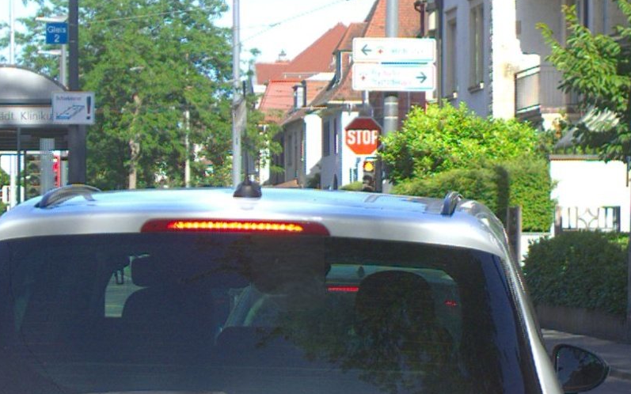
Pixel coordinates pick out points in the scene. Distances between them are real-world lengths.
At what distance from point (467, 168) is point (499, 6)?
13707 mm

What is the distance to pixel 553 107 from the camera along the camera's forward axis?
221 feet

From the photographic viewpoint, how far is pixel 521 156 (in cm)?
4847

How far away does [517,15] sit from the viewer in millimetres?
67309

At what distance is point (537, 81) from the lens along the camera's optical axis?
221 ft

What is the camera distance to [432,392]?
621 centimetres

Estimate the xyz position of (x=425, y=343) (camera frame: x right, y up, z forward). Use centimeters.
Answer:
(25, -34, 627)

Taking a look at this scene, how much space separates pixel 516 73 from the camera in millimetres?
67424

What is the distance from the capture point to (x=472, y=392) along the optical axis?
6.18m

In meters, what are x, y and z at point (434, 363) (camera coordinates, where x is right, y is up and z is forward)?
(0.27, -0.38, 6.24)

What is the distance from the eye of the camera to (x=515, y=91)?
67737 mm

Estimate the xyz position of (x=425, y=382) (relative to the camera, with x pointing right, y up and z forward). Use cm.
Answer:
(25, -43, 627)

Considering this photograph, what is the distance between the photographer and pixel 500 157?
187 ft
